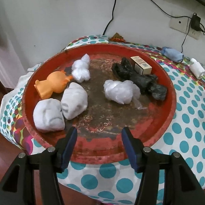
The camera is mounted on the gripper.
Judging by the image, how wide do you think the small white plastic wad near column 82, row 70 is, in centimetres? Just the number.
4.1
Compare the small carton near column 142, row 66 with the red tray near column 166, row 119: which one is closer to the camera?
red tray
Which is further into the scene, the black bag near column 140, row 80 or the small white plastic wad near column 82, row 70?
small white plastic wad
